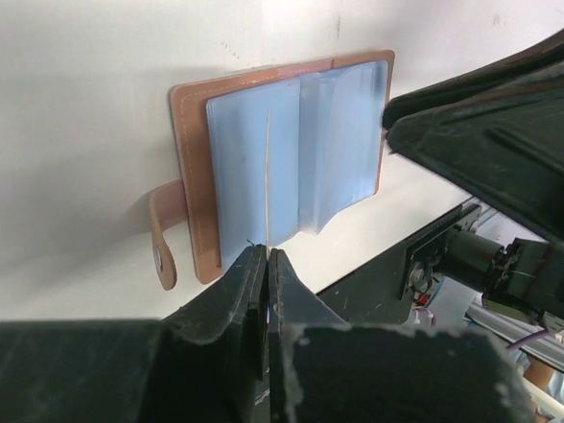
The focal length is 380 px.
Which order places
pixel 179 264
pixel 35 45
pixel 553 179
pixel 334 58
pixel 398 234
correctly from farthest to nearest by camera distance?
1. pixel 398 234
2. pixel 334 58
3. pixel 179 264
4. pixel 553 179
5. pixel 35 45

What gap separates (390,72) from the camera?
0.254 m

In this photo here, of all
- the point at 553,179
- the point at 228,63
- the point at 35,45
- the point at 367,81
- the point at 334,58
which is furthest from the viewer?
the point at 367,81

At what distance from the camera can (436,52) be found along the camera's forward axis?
0.292 m

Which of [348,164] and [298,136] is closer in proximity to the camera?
[298,136]

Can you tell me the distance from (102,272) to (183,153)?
62mm

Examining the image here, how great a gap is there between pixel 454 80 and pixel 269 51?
0.085 metres

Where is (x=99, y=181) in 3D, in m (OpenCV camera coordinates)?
(-0.071, -0.012, 0.145)

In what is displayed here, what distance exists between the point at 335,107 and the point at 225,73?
0.251ft

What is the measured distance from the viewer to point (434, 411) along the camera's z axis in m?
0.029

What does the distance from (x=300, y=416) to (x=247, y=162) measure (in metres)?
0.166

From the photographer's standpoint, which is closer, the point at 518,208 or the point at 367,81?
the point at 518,208

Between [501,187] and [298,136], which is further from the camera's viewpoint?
[298,136]

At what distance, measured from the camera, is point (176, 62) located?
0.150 m

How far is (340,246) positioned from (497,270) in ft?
0.742

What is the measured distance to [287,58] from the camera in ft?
0.621

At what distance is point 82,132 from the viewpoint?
0.135 metres

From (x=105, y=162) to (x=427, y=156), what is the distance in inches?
4.94

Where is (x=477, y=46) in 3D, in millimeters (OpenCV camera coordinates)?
(179, -151, 341)

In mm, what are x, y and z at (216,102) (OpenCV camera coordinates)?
(-29, -48, 165)

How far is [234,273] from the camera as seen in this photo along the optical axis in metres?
0.109

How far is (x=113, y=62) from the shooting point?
0.439 ft

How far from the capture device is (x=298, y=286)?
100 mm
